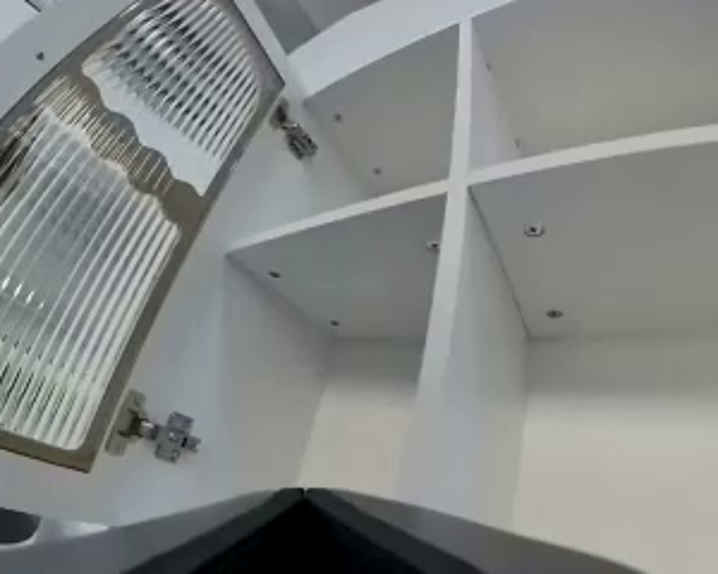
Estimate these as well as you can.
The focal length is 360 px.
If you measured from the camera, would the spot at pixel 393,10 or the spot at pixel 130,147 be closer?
the spot at pixel 130,147
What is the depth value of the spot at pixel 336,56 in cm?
153.6 cm
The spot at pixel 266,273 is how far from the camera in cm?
42.4 cm
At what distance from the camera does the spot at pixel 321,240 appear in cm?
34.1 cm
